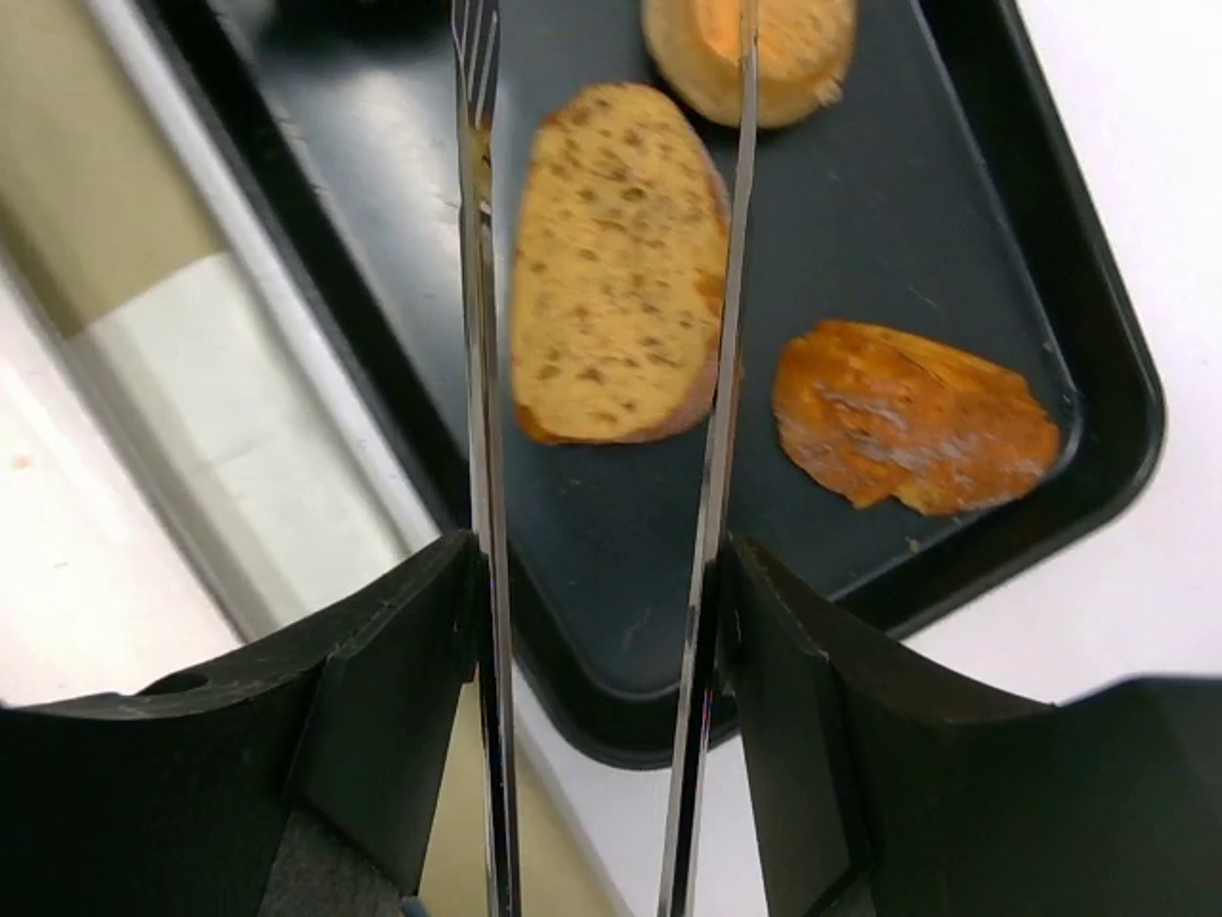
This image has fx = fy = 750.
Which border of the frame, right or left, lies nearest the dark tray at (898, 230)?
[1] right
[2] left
1
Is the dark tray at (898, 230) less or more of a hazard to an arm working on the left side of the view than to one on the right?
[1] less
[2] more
1
